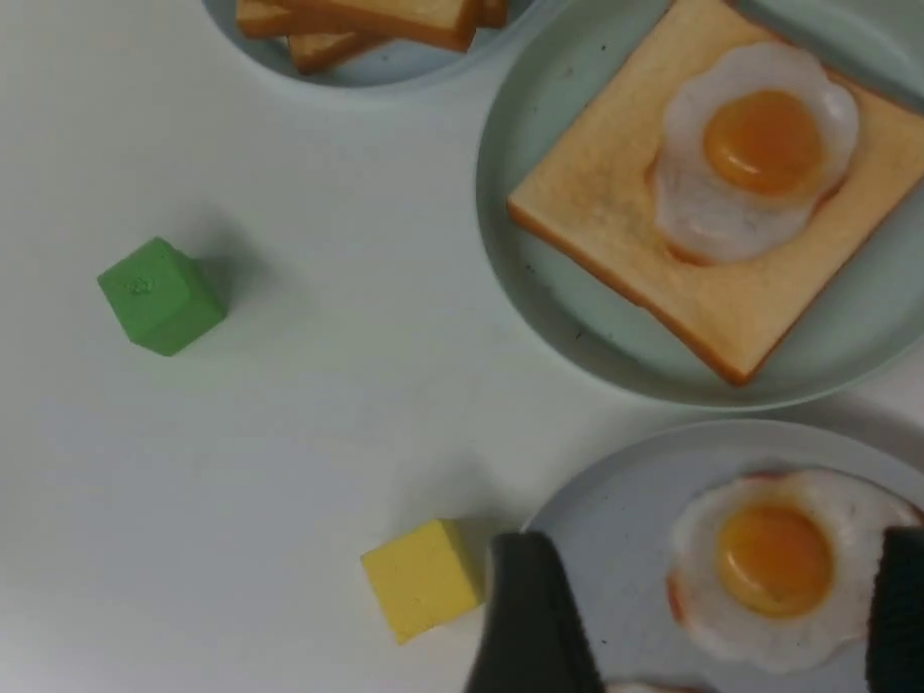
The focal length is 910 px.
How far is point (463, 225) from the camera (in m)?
0.395
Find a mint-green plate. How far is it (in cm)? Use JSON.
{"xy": [523, 253], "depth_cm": 38.2}
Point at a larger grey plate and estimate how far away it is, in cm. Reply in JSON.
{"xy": [614, 527], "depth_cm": 35.2}
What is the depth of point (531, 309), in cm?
36.8
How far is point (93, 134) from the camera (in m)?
0.455
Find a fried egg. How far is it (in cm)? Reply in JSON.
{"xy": [761, 142], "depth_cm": 33.6}
